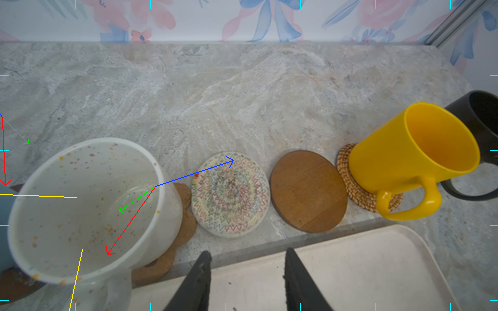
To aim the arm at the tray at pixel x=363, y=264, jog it 15cm to the right and 12cm down.
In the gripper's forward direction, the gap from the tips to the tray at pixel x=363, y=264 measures 8cm.
